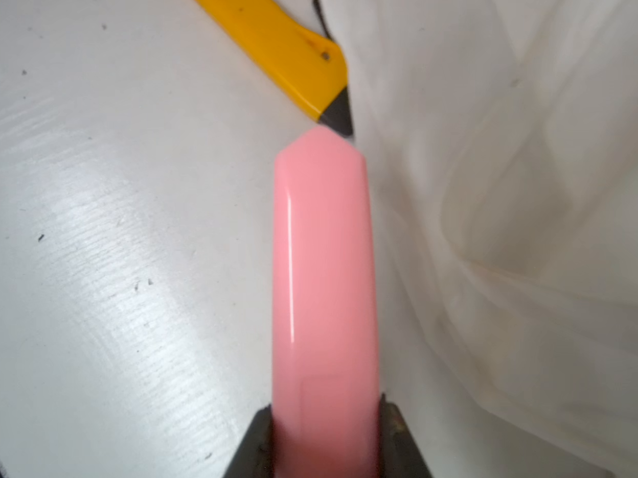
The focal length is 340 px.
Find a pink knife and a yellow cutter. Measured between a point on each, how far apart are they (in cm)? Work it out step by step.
Pink knife: at (323, 277), depth: about 8.8 cm
Yellow cutter: at (245, 12), depth: about 17.5 cm
Gap in the image plane: about 12.2 cm
Depth gap = 17.5 - 8.8 = 8.7 cm
Straight-line distance = sqrt(gap in the image plane^2 + depth gap^2) = sqrt(12.2^2 + 8.7^2) = 15.0 cm
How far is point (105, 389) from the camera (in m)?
0.174
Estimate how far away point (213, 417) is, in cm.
18.2
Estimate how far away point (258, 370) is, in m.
0.185
